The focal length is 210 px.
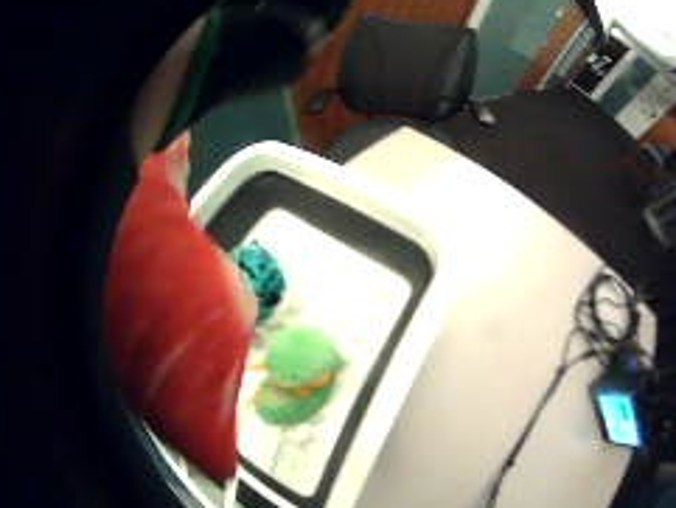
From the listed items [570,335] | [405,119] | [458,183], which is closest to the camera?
[570,335]

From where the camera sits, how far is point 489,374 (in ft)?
0.65

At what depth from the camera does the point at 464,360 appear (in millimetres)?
219

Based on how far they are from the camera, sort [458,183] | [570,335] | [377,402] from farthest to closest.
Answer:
[458,183]
[570,335]
[377,402]

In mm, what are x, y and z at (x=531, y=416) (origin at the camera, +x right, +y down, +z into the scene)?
(239, 223, 147)

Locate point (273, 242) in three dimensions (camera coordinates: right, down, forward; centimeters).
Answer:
(-9.2, -1.7, 31.2)

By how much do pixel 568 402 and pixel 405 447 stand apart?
262 mm

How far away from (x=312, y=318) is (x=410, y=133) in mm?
502

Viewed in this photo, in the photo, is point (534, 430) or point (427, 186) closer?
point (534, 430)

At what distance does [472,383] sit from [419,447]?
0.11 metres

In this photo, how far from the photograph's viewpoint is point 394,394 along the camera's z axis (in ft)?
0.39

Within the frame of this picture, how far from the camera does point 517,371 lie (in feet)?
0.61

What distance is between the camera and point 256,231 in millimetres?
326

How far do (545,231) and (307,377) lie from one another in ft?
1.56

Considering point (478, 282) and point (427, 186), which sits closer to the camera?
point (478, 282)

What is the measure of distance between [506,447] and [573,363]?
0.18 meters

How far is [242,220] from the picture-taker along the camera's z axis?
1.050 ft

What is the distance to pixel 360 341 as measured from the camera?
22.7 cm

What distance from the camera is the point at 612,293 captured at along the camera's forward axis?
17.3cm

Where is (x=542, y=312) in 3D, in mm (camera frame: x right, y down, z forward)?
(308, 87, 214)

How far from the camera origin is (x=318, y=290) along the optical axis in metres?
0.27

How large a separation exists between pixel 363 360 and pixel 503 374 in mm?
193

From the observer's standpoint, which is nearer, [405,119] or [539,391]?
[539,391]
